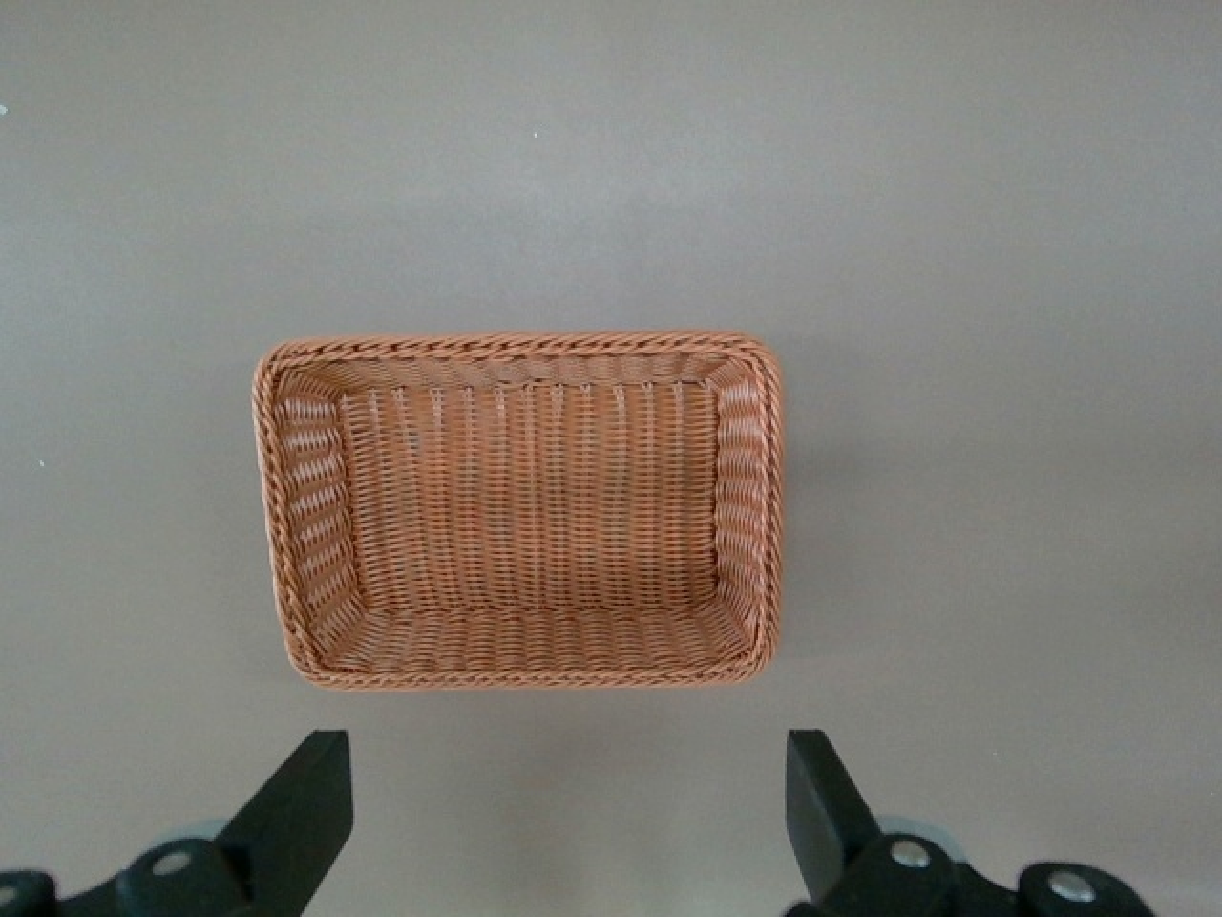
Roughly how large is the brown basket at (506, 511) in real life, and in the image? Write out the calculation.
True size ≈ 33.9 cm
Edge pixels: (267, 514), (779, 506)
Apparent size = √((779 - 267)² + (514 - 506)²) = 512 px
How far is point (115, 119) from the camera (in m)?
0.496
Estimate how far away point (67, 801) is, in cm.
59.3
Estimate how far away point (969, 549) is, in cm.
56.3
